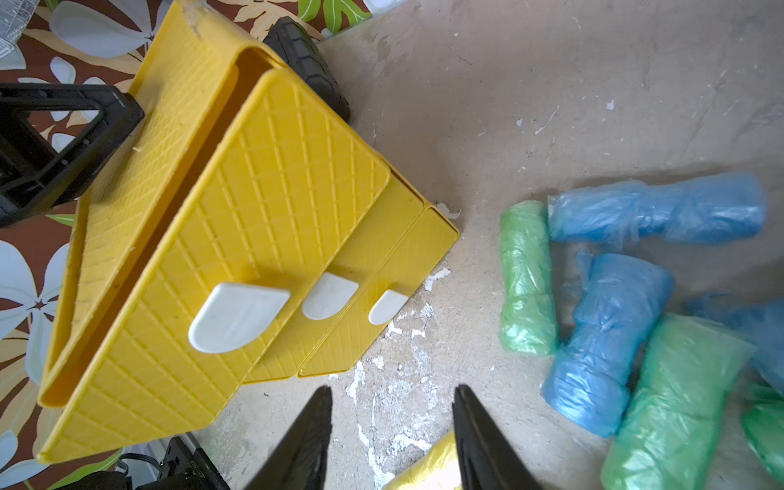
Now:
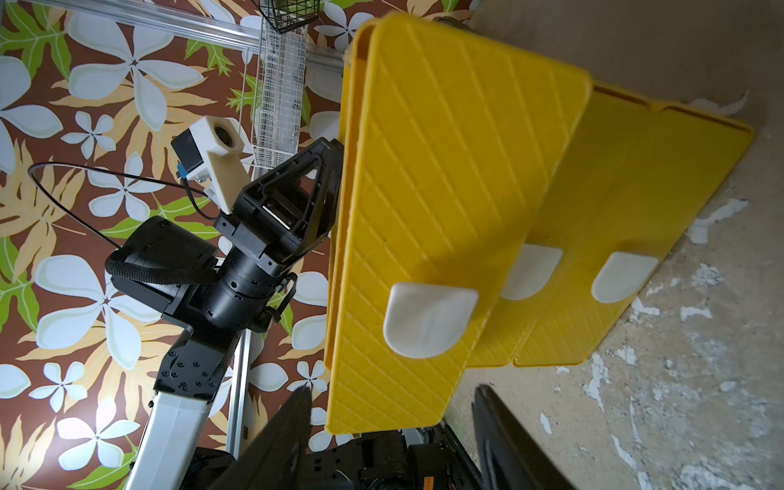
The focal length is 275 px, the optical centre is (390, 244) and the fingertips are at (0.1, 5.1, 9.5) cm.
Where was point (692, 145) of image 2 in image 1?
[435, 232]
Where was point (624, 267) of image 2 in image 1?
[390, 300]
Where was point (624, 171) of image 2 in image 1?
[404, 238]
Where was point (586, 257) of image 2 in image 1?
[371, 291]
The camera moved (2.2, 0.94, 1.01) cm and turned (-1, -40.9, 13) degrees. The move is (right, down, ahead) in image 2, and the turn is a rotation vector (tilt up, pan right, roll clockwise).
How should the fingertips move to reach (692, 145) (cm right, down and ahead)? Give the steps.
Same point in image 1: (435, 232)
Lens distortion: small, but non-square pixels can throw off triangulation
Estimated depth ~ 14.7 cm
Right of the camera ~ 16.2 cm
Down from the camera ~ -4.9 cm
Offset = (right, down, depth) - fingertips = (16.2, -4.9, 14.7) - (0.1, 5.1, 9.5) = (16.1, -10.0, 5.2) cm
Between the fingers? no
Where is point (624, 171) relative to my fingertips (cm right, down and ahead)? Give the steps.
Same point in image 1: (404, 238)
Lens distortion: small, but non-square pixels can throw off triangulation
Estimated depth ~ 14.8 cm
Right of the camera ~ 12.7 cm
Down from the camera ~ -3.6 cm
Offset = (right, down, depth) - fingertips = (12.7, -3.6, 14.8) - (0.1, 5.1, 9.5) = (12.6, -8.7, 5.3) cm
Between the fingers? no
